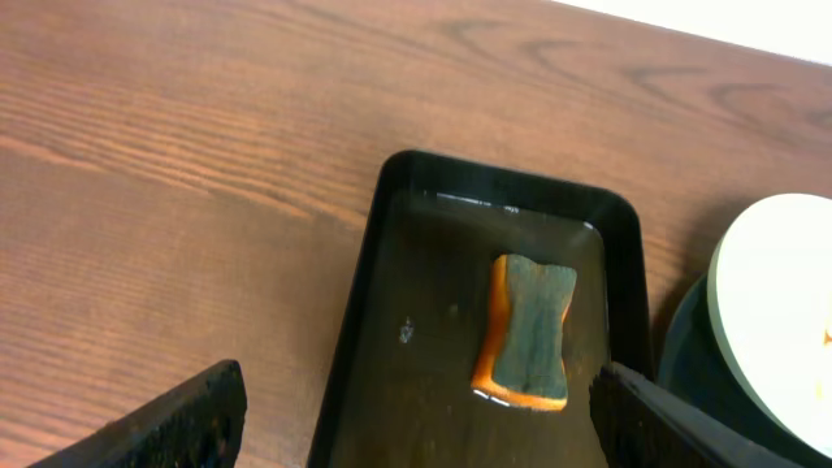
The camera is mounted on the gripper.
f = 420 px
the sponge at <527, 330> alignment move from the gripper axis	right: 6.7 centimeters, down: 9.5 centimeters
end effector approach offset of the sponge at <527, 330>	13.7 centimeters
